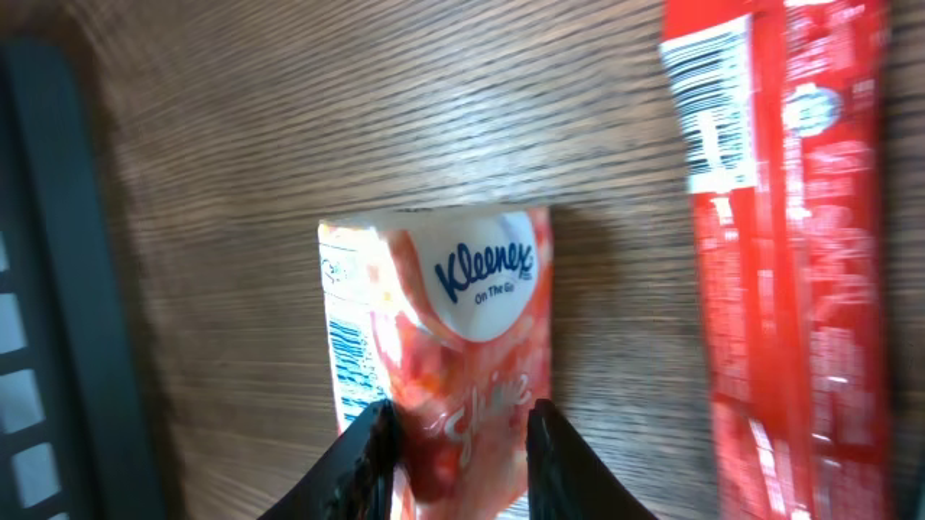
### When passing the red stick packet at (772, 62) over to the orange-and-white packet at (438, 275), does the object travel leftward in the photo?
yes

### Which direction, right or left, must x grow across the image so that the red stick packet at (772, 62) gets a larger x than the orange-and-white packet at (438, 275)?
right

